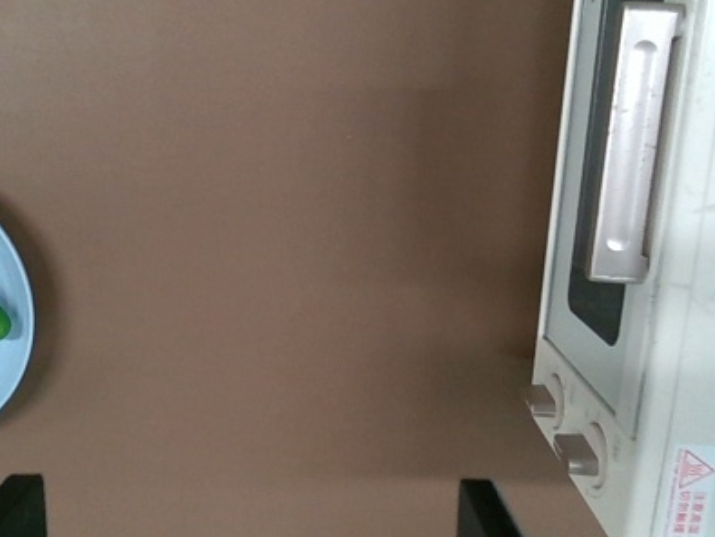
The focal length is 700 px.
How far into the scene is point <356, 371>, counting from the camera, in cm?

About 55.8 centimetres from the camera.

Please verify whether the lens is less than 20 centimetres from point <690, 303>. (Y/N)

N

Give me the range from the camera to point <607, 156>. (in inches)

It's about 13.4 inches away.

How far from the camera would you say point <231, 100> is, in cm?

The depth is 50.3 centimetres.

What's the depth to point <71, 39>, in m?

Its depth is about 0.485 metres.

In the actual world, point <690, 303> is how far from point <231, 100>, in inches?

~12.9 inches

